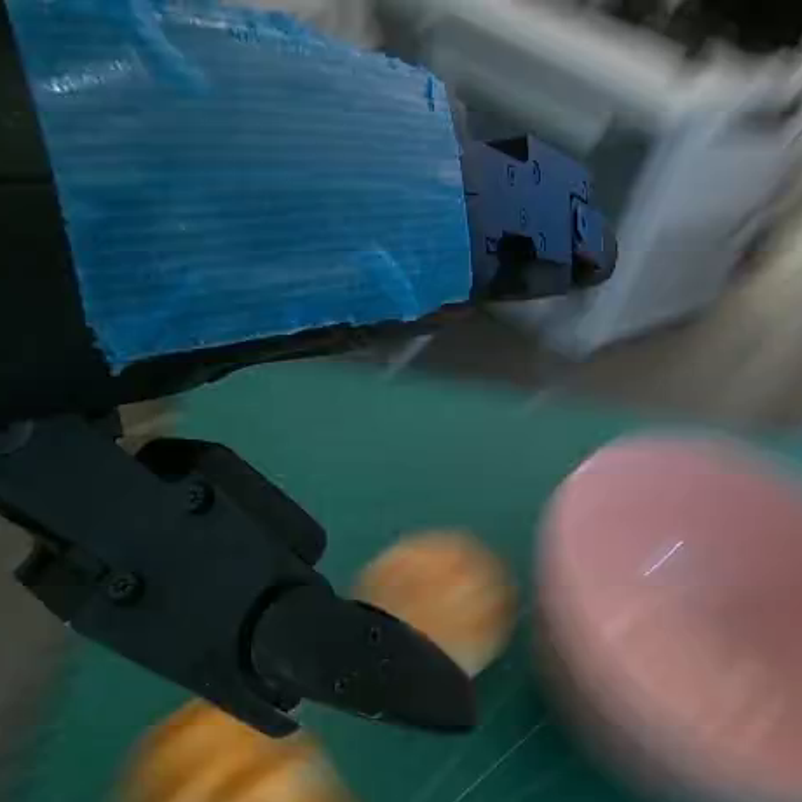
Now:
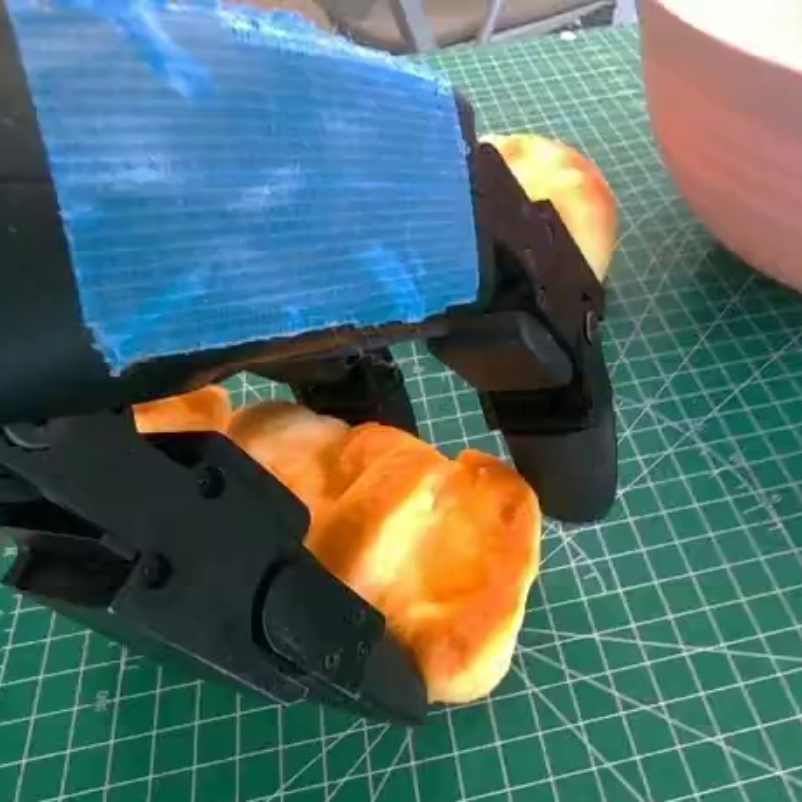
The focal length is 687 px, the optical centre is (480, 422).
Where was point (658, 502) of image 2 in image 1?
out of view
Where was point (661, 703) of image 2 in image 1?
out of view
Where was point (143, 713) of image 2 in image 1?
out of view
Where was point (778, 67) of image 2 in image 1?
[593, 649]
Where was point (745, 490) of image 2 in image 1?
out of view
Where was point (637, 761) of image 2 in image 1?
out of view
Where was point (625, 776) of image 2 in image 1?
out of view
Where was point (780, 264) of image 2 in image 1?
[583, 715]
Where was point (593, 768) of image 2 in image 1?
out of view
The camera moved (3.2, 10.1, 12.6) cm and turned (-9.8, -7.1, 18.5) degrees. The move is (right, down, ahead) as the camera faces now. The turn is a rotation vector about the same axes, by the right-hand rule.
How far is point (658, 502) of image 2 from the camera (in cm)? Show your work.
Match in image 1: out of view, so can't triangulate
Depth ≈ 18.8 cm
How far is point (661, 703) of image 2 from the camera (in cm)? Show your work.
Match in image 1: out of view, so can't triangulate
Depth ≈ 15.4 cm
